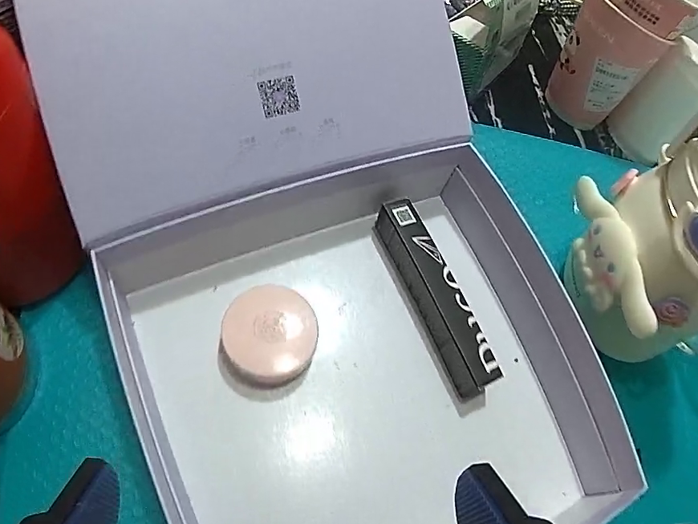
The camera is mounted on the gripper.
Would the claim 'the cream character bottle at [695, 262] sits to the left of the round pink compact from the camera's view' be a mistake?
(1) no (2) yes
(2) yes
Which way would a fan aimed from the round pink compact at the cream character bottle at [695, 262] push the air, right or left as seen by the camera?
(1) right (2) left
(1) right
